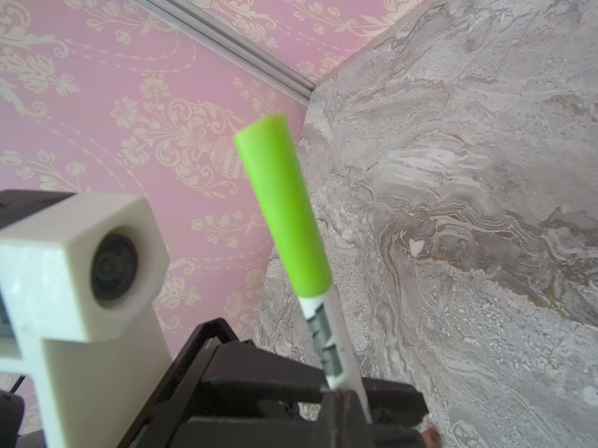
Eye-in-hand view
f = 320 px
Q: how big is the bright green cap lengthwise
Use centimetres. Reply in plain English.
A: The physical length of the bright green cap comes to roughly 4 centimeters.
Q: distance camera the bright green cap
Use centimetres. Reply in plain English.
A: The bright green cap lies at roughly 7 centimeters from the camera.
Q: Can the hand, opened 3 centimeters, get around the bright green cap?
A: Yes.
